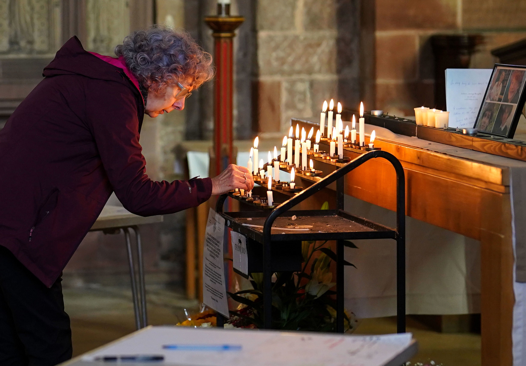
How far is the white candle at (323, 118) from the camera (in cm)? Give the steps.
Opposite edges: (325, 100), (321, 135)
Physical span ≈ 12.3 cm
Span in the image = √((325 - 321)² + (135 - 100)²) = 35 px
Focal length ≈ 1430 px
Distance = focal length × physical span / span in the image = 1430 × 12.3 / 35 = 502.5 cm
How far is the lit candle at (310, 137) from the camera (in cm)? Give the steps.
Opposite edges: (311, 127), (307, 150)
Physical span ≈ 7.3 cm
Span in the image = √((311 - 307)² + (150 - 127)²) = 23 px
Distance = focal length × physical span / span in the image = 1430 × 7.3 / 23 = 453.9 cm
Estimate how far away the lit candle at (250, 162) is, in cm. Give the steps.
Opposite edges: (251, 147), (251, 173)
Physical span ≈ 8.4 cm
Span in the image = 173 - 147 = 26 px
Distance = focal length × physical span / span in the image = 1430 × 8.4 / 26 = 462.0 cm
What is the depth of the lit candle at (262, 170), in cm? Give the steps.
Opposite edges: (260, 159), (262, 178)
Physical span ≈ 6.3 cm
Span in the image = √((262 - 260)² + (178 - 159)²) = 19 px
Distance = focal length × physical span / span in the image = 1430 × 6.3 / 19 = 474.2 cm
